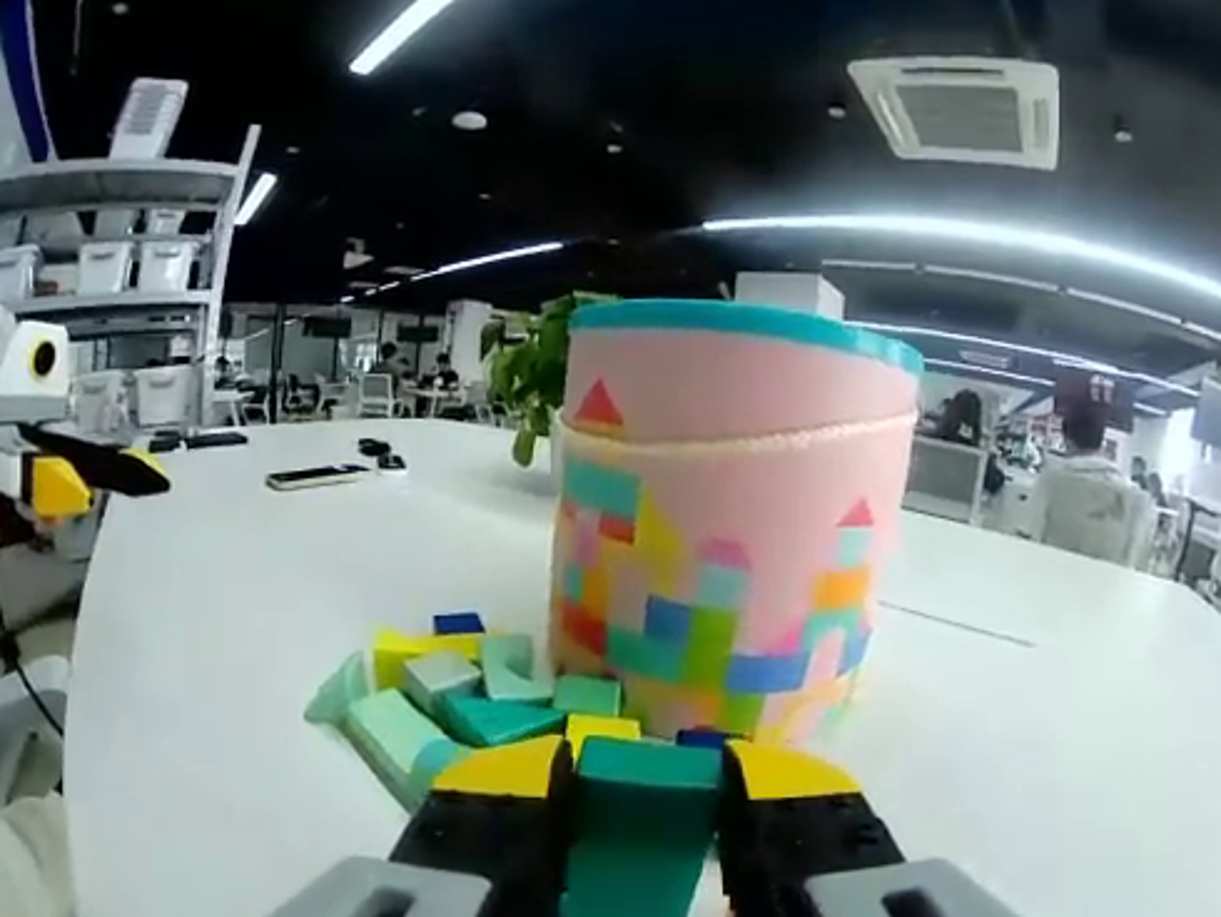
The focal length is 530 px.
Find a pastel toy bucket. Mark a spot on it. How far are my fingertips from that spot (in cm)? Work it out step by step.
Where the fingertips would meet: pixel (667, 722), depth ~ 12.8 cm
Pastel toy bucket: pixel (736, 434), depth ~ 20.1 cm
Ahead = object depth - fingertip depth = 20.1 - 12.8 = 7.3 cm
Right of the fingertips ~ 3.3 cm
Down from the fingertips ~ -8.4 cm
Total distance = sqrt(ahead**2 + right**2 + down**2) = sqrt(7.3**2 + 3.3**2 + (-8.4)**2) = 11.6 cm
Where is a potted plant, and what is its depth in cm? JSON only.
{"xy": [524, 367], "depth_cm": 68.2}
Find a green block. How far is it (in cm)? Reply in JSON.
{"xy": [492, 723], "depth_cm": 19.2}
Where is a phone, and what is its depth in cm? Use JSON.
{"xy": [330, 474], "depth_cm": 70.6}
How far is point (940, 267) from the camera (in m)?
4.095
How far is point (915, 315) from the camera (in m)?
5.118
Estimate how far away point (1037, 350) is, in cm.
436.0
